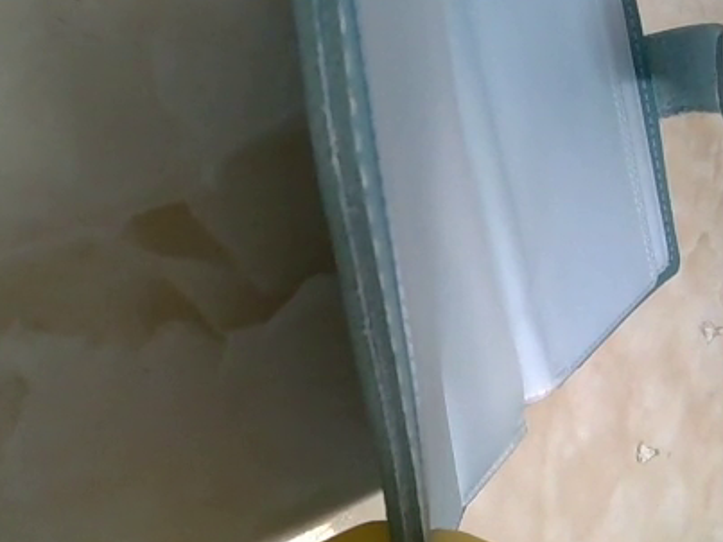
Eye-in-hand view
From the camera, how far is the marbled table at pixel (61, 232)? around 0.090 metres
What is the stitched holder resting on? A beige marbled surface
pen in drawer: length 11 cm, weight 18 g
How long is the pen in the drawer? The pen in the drawer is 11 cm long.
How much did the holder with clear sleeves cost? The photo doesn't show what it cost, so I can't tell.
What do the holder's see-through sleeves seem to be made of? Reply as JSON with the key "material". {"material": "plastic"}
